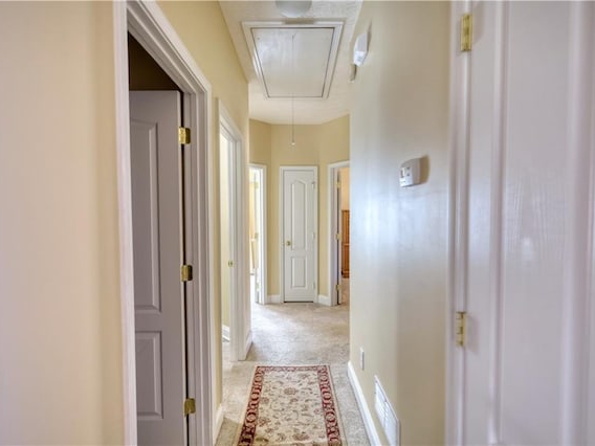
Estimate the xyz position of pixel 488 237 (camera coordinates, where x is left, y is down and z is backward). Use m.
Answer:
(-0.47, 0.04, -0.80)

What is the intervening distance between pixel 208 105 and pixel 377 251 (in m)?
1.28

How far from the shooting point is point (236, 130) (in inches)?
109

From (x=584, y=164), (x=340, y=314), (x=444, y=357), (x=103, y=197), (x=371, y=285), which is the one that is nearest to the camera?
(x=584, y=164)

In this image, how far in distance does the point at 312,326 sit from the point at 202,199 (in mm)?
2820

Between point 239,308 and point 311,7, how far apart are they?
2.57m

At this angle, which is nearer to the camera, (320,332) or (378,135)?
(378,135)

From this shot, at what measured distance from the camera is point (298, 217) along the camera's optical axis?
17.0ft

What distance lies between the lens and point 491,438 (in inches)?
31.1

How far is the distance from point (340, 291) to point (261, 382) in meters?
2.80

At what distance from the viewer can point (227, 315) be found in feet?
12.5

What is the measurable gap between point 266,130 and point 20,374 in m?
4.65

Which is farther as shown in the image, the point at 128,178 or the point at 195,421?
the point at 195,421

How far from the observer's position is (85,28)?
0.81m

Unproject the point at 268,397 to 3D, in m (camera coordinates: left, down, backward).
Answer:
(0.22, 1.35, -2.50)

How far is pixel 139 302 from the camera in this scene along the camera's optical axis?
1795 millimetres

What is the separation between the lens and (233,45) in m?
2.63

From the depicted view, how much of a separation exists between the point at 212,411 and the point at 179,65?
6.19 feet

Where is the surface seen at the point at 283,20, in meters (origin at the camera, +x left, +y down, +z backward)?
(0.10, -1.45, -2.31)

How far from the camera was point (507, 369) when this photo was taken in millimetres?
736

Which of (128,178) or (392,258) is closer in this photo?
(128,178)

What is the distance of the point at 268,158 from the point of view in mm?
5104

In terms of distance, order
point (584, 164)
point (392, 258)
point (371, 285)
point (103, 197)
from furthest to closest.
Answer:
point (371, 285), point (392, 258), point (103, 197), point (584, 164)
